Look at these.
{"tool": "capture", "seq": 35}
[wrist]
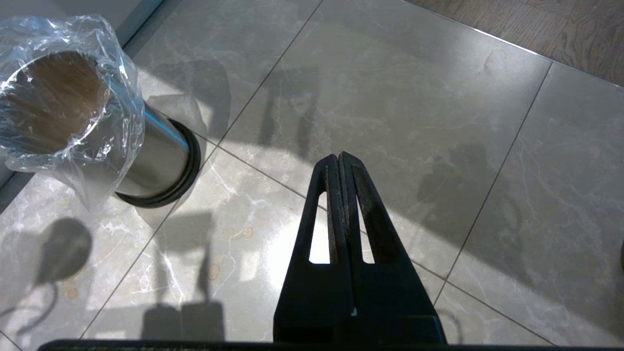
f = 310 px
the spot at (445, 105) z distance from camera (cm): 73.4
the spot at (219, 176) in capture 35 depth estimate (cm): 73.5
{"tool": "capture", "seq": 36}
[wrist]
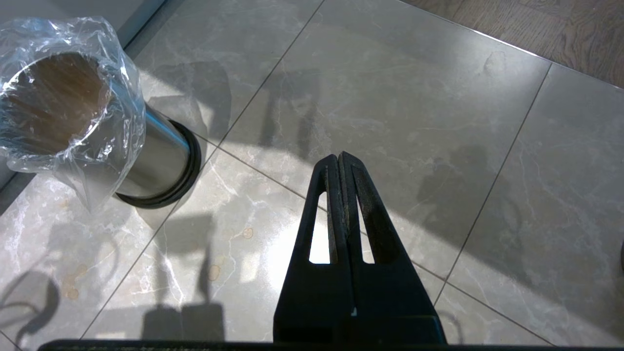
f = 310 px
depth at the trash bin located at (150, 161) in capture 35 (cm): 61.4
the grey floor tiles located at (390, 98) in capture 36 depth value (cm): 75.6
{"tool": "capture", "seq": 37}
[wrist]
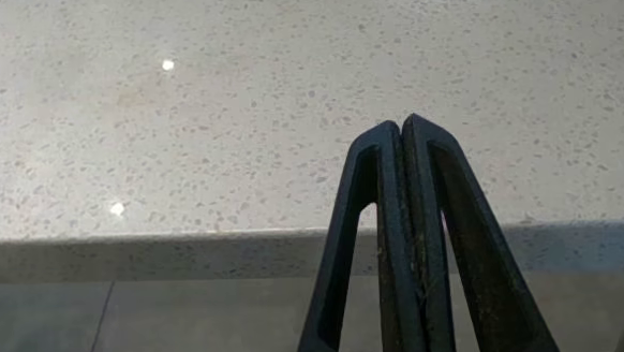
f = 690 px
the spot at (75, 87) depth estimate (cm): 40.9
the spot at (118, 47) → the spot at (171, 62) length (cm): 4.2
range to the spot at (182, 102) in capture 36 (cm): 80.0
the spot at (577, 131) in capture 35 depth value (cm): 69.3
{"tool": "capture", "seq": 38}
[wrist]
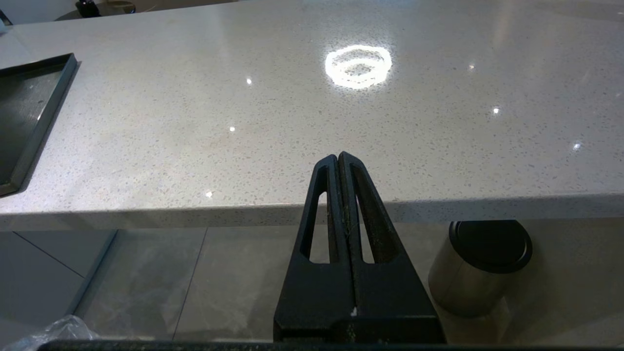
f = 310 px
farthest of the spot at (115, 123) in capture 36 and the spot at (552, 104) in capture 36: spot at (552, 104) in capture 36
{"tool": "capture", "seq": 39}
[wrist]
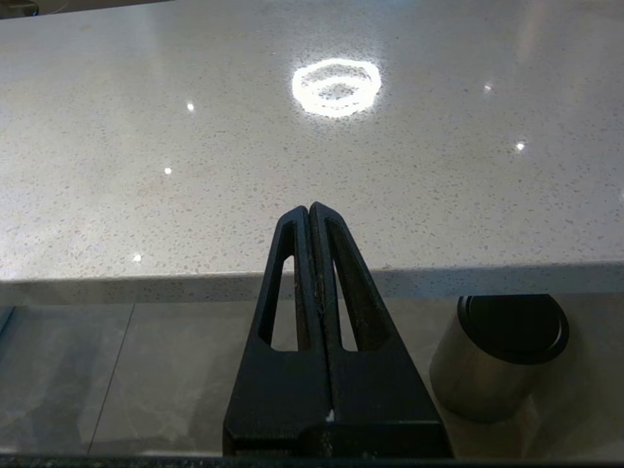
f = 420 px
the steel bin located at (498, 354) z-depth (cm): 81.5
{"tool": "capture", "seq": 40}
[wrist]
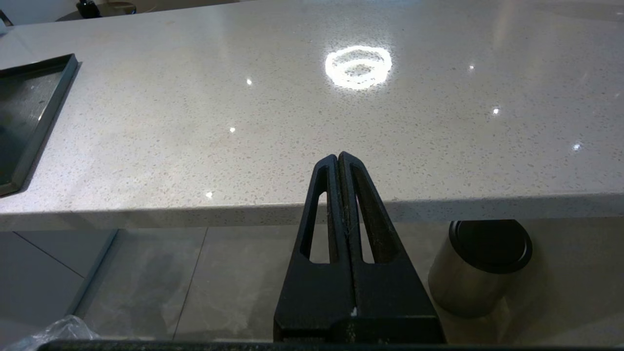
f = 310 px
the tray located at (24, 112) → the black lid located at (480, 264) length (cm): 97.5
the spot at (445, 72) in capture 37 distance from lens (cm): 36.7
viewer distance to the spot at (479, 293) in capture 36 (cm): 61.8
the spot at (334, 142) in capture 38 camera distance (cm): 36.4
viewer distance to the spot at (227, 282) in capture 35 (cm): 66.8
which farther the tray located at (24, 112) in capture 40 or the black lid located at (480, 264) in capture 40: black lid
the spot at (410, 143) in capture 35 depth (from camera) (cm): 71.6
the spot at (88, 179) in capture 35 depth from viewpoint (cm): 49.0
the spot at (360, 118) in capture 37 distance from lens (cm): 35.4
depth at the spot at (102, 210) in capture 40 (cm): 33.5
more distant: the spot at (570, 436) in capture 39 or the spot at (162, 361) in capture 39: spot at (162, 361) in capture 39
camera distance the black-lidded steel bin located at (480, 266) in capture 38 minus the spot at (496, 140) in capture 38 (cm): 44.9
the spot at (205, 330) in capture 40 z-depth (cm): 102.8
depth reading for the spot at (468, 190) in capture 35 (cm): 67.5
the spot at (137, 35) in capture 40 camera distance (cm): 66.3
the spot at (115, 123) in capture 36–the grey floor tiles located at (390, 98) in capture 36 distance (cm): 57.1
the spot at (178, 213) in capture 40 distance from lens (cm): 32.8
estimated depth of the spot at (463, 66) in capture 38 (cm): 44.2
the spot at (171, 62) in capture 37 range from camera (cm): 41.1
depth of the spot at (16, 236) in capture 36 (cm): 73.8
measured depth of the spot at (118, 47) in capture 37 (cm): 43.0
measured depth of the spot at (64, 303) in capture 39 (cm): 32.7
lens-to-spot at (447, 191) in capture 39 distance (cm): 35.2
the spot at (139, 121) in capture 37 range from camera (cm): 37.9
